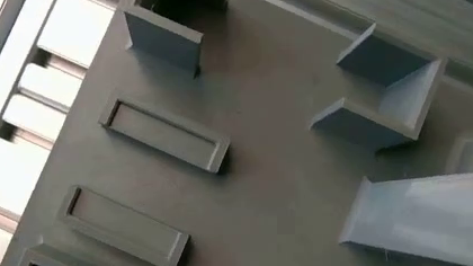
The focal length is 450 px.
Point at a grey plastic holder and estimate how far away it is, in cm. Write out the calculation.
Position in the image: (176, 135)
Edge pixels: (106, 106), (223, 156)
Apparent size = sqrt((223 - 106)^2 + (156 - 106)^2) = 127 px
Real size: about 5.6 cm
Distance = focal length * real size / apparent size = 450 * 5.6 / 127 = 19.8 cm
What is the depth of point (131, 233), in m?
0.199
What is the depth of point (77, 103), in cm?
20.9
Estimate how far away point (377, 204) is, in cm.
18.9
